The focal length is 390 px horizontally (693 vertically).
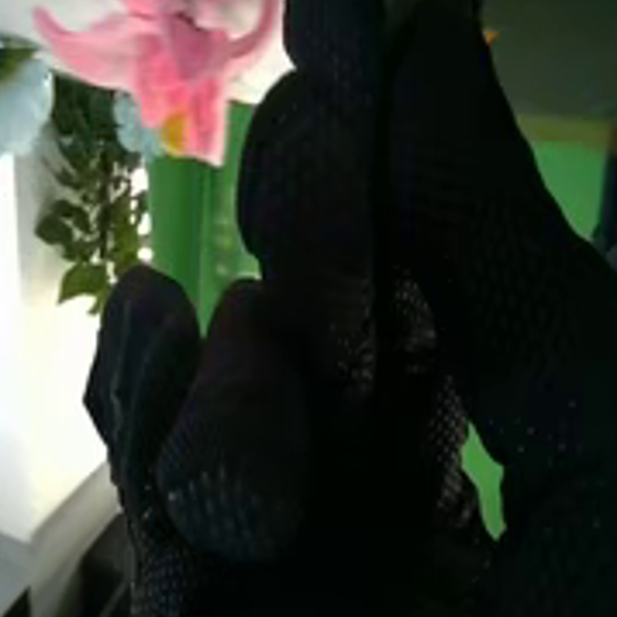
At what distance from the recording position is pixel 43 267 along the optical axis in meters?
2.489

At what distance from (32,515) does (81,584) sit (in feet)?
2.059

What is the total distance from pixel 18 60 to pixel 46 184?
2.717m

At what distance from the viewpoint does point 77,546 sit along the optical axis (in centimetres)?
296.2

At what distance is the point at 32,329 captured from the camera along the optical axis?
246.6cm

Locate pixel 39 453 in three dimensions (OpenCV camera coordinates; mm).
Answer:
(-1796, 544, 2593)

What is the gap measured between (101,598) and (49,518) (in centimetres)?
60.4

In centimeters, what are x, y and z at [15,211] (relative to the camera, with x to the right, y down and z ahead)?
(-173.7, -32.3, 229.5)

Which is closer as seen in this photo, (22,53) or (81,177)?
(22,53)

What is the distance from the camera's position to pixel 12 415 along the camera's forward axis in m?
2.456

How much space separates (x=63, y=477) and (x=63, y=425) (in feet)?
0.724

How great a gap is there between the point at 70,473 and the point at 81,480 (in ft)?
0.380

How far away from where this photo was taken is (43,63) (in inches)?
9.38

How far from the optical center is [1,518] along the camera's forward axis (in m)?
2.556

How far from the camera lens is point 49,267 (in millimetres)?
2534

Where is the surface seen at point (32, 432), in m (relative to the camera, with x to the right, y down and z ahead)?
(-1.799, 0.455, 2.531)

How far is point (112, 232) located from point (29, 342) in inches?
24.71

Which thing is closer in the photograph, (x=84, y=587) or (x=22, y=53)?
(x=22, y=53)

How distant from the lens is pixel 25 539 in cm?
255.9

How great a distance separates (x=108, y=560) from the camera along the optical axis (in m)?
3.050
